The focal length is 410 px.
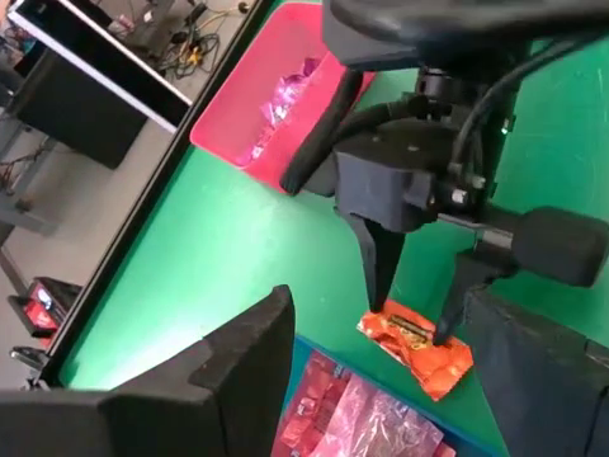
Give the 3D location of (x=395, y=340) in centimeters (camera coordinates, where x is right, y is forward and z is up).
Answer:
(6.2, 27.2, -7.6)

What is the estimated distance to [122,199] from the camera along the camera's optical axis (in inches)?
96.39

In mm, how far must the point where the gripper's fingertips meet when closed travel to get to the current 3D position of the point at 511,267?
126

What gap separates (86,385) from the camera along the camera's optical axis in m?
0.485

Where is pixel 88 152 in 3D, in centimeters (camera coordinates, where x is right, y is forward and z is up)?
(-128.0, 257.6, 45.0)

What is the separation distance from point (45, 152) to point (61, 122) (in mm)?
1052

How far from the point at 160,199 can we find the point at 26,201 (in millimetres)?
3293

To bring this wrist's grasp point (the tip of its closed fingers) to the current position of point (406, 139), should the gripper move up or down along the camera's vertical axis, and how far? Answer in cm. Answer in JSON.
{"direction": "up", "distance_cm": 6.4}

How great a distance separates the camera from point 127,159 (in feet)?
8.665

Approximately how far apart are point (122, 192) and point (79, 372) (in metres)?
2.163

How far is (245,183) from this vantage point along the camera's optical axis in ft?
1.535

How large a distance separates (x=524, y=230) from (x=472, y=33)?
97mm

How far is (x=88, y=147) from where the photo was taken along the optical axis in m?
2.570

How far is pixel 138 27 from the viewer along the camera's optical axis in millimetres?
3178

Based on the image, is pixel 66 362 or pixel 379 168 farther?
pixel 66 362

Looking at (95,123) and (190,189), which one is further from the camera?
(95,123)

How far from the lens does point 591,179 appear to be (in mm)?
254

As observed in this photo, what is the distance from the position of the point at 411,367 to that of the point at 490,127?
153 millimetres

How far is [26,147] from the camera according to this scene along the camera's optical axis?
3.222 m

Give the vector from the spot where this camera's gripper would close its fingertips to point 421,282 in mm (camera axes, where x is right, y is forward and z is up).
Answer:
(66, 188, -20)

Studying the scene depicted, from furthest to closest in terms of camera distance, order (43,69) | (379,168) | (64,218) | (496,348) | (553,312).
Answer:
(64,218)
(43,69)
(553,312)
(379,168)
(496,348)

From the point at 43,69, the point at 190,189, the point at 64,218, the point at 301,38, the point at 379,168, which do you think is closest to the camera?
the point at 379,168

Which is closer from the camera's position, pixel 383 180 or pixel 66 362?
pixel 383 180

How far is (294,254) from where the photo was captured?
38.1cm

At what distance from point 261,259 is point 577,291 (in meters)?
0.267

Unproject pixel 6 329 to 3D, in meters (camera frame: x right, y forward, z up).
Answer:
(-1.700, 2.512, -0.581)

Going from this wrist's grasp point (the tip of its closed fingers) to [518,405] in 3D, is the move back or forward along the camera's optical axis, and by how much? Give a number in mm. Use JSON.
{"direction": "back", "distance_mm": 32}
